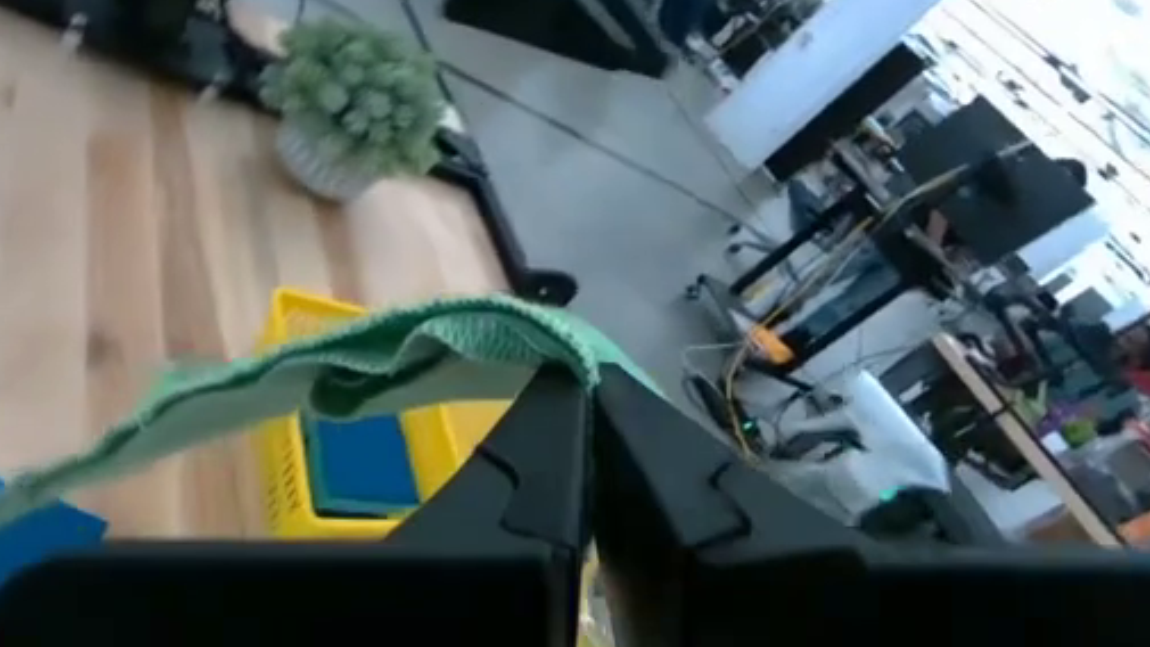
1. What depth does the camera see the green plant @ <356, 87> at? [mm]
Roughly 560 mm
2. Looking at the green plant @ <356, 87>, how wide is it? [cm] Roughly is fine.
Roughly 13 cm
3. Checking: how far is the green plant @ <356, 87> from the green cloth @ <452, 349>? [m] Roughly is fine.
Roughly 0.48 m
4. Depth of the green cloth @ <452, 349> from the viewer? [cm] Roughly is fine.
Roughly 11 cm
